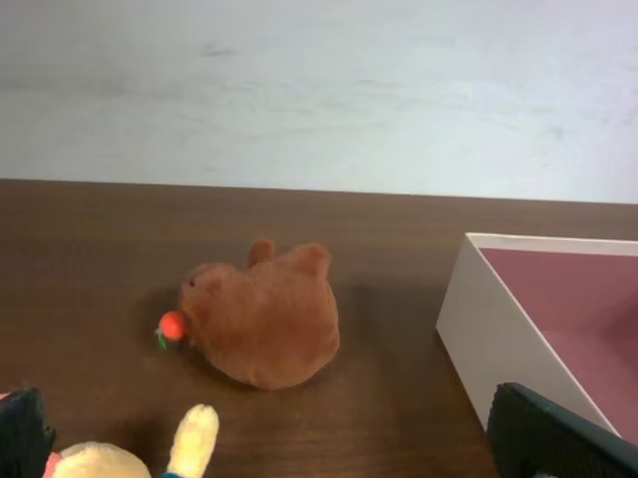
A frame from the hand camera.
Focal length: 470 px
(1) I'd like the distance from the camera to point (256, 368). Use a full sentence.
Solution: Point (256, 368) appears at a camera distance of 29.7 cm.
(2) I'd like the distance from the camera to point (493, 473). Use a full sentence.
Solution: Point (493, 473) appears at a camera distance of 28.7 cm.
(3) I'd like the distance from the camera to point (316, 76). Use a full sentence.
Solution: Point (316, 76) appears at a camera distance of 56.6 cm.
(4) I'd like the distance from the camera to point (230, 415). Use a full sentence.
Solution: Point (230, 415) appears at a camera distance of 29.6 cm.
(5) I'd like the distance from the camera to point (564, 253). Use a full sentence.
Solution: Point (564, 253) appears at a camera distance of 37.2 cm.
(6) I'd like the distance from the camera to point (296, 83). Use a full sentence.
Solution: Point (296, 83) appears at a camera distance of 56.7 cm.
